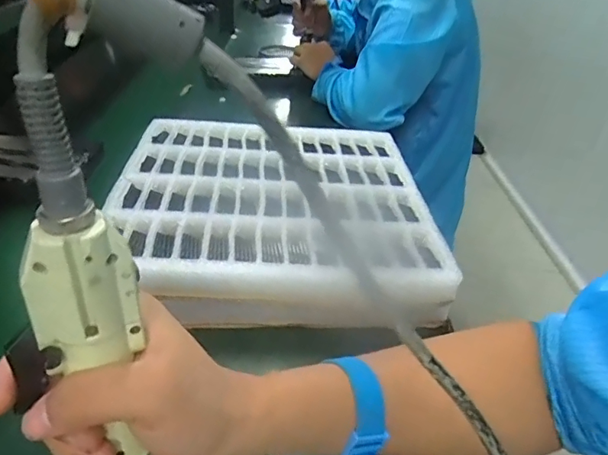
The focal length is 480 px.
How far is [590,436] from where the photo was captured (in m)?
0.31

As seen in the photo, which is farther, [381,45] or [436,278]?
[381,45]

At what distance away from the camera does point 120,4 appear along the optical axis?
0.15 metres

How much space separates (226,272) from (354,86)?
50.4cm

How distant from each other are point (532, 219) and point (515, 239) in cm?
9.8

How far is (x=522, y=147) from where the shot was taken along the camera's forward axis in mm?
2021

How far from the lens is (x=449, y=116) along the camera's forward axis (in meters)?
0.95

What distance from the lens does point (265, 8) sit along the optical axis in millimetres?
889

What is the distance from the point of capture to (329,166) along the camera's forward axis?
0.60m

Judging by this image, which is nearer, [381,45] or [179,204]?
[179,204]

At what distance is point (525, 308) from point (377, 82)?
1.03 meters

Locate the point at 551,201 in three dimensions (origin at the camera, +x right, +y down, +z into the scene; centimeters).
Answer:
(112.2, -11.6, 219.8)

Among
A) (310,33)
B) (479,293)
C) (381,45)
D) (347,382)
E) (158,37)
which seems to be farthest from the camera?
(479,293)

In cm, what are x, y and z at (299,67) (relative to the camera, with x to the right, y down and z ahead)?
(-0.9, -33.2, 100.4)

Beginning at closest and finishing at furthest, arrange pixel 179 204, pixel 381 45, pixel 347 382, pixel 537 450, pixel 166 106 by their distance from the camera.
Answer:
1. pixel 347 382
2. pixel 537 450
3. pixel 179 204
4. pixel 381 45
5. pixel 166 106

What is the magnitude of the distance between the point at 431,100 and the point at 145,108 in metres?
0.54

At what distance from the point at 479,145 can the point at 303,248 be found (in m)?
2.07

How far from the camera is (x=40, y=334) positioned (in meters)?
0.20

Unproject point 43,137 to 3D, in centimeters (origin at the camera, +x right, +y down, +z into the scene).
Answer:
(-9.2, -3.2, 17.0)

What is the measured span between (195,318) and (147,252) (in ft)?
0.24

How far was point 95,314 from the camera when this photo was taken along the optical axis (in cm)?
20.5

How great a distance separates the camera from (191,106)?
0.93 m

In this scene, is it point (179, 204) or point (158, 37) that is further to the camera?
point (179, 204)
